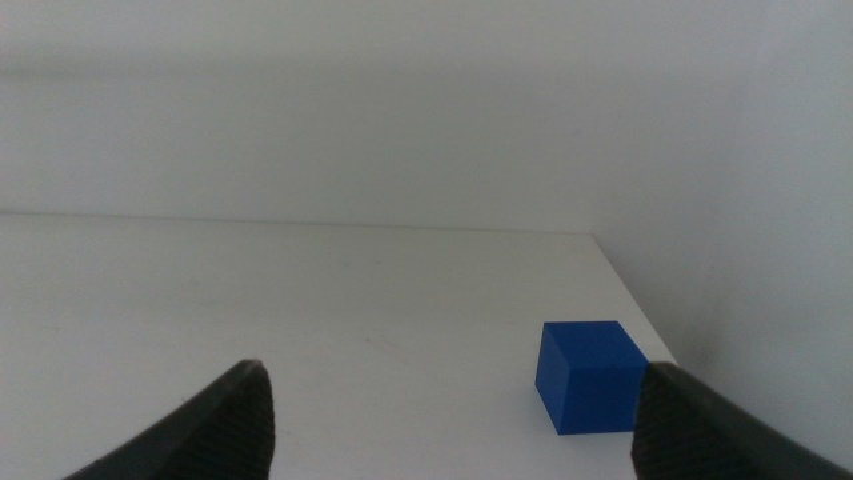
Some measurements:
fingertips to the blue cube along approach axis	8.1 inches
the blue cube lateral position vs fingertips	right by 3.5 inches
